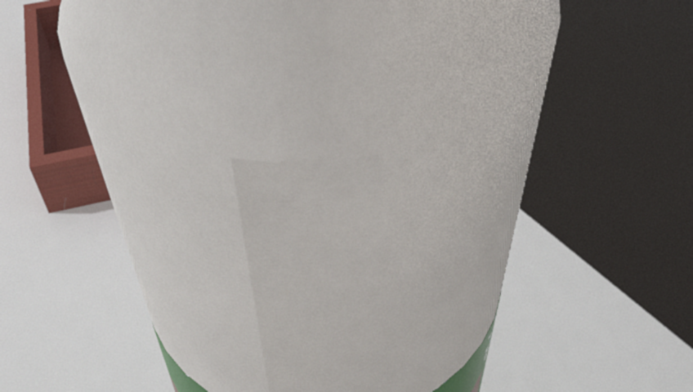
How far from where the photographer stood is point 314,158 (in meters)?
0.112

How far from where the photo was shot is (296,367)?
152 millimetres

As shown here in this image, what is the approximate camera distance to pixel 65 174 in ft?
1.327

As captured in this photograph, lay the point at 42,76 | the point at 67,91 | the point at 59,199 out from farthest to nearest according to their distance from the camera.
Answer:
1. the point at 67,91
2. the point at 42,76
3. the point at 59,199

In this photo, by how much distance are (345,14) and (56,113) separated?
15.92 inches

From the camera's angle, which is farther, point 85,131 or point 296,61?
point 85,131

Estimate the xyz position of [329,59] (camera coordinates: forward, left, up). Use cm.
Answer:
(10.7, 0.2, 1.9)

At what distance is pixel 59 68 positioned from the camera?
0.501 m

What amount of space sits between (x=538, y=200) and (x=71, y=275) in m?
0.544

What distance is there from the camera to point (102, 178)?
414mm

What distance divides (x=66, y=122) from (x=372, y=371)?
36.2 centimetres

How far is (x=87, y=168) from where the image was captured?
0.406m

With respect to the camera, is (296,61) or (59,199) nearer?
(296,61)

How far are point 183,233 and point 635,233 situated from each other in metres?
0.660

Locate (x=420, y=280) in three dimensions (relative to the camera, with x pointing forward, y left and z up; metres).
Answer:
(0.139, -0.013, -0.015)

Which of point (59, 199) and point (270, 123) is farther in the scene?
point (59, 199)

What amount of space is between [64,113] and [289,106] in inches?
15.63

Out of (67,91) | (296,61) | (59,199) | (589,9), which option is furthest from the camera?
(589,9)

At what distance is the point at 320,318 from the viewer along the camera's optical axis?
0.459 ft

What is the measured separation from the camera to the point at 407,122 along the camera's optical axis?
11.2 cm

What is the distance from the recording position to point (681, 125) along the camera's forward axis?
624 mm

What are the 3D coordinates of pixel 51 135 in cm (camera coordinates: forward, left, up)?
(44.2, 16.4, 3.4)

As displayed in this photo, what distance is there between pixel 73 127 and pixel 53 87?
1.69 inches
